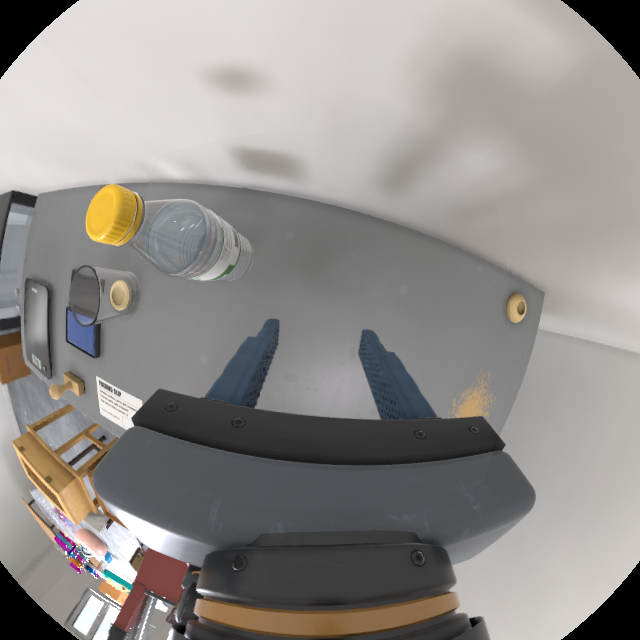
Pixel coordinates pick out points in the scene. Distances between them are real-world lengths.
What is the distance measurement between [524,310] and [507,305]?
0.119ft

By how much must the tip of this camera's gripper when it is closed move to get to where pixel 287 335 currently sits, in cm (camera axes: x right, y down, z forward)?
(-4.1, 0.5, 9.7)

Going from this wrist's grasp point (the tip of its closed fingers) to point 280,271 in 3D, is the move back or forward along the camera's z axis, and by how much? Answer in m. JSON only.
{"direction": "forward", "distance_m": 0.087}

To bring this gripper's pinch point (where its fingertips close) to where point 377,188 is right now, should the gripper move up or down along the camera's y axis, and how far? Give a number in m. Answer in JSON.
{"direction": "up", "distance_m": 0.147}

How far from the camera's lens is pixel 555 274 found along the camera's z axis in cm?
22.0

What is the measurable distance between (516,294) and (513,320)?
0.042m

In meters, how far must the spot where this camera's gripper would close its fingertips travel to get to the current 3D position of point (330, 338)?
0.100

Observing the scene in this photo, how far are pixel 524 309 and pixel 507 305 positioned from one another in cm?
3.6

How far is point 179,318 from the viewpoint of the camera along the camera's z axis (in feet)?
0.983

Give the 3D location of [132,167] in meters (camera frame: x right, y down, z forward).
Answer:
(-0.262, -0.213, 0.217)

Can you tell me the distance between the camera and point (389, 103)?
0.308 feet

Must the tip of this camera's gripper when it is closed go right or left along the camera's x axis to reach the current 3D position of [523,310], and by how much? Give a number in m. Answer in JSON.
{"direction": "right", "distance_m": 0.331}

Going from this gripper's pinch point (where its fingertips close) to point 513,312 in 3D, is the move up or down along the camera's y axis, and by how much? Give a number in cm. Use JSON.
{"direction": "up", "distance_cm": 2.7}

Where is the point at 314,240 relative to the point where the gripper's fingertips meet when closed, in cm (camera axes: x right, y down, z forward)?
(-0.7, -11.4, 8.3)

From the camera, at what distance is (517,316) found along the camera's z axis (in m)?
0.294

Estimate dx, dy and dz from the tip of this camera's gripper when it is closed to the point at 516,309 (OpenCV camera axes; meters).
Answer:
(0.308, -0.031, 0.083)

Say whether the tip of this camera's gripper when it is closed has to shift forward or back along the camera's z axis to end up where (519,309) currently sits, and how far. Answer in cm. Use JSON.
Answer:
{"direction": "forward", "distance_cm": 9.1}

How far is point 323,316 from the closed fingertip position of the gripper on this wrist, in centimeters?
9.7

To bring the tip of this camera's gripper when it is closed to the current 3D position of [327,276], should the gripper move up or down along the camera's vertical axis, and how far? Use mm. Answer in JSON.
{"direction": "up", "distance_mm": 69}

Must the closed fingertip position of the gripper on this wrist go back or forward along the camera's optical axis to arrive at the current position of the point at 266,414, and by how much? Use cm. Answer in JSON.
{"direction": "back", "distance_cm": 13.5}
